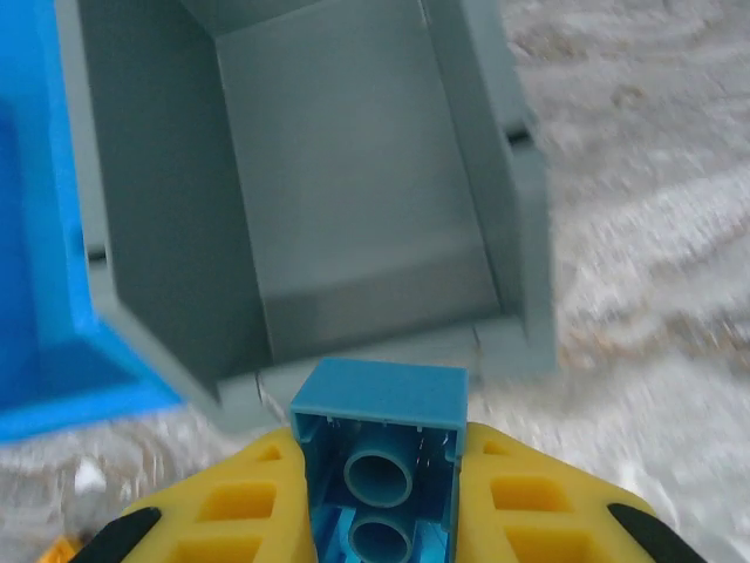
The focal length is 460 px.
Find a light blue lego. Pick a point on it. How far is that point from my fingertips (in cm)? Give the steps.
Where the fingertips would meet: at (381, 455), depth ≈ 9.3 cm
Light blue lego: at (379, 427), depth ≈ 8.6 cm
Forward = object depth − fingertip depth = 8.6 − 9.3 = -0.7 cm
Right of the fingertips ≈ -0.1 cm
Down from the fingertips ≈ -0.8 cm
Straight-line distance = √(forward² + right² + down²) = √((-0.7)² + (-0.1)² + (-0.8)²) = 1.1 cm
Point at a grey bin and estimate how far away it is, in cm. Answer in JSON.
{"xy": [311, 176], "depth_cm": 26.4}
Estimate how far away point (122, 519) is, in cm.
6.1
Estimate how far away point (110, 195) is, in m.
0.165
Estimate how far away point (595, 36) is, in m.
0.246
